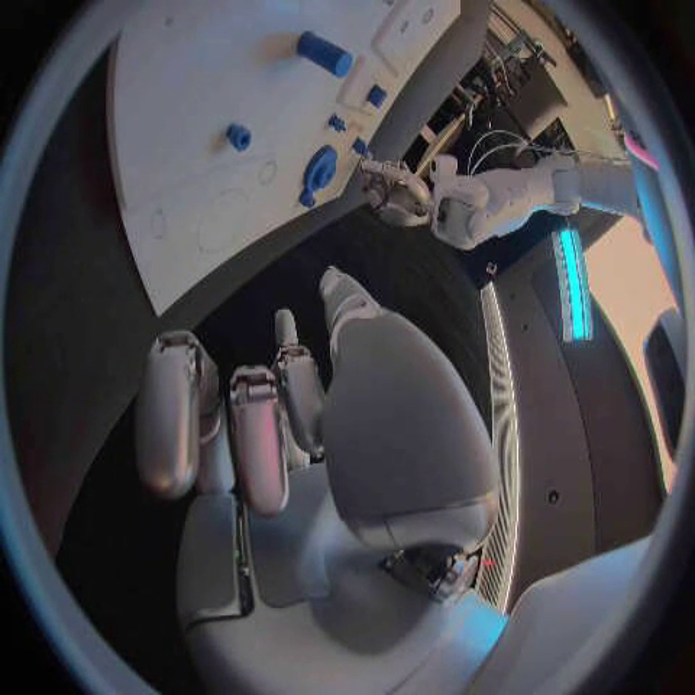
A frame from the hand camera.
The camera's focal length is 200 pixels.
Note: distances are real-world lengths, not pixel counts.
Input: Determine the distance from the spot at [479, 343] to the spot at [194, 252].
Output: 2.26 meters
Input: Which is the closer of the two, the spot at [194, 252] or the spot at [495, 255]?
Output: the spot at [194, 252]
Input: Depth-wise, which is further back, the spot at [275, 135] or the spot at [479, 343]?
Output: the spot at [479, 343]
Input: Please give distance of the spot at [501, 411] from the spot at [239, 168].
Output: 1.95 meters
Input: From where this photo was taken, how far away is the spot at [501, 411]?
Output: 1.30 meters
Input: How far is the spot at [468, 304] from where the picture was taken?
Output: 1.87 meters
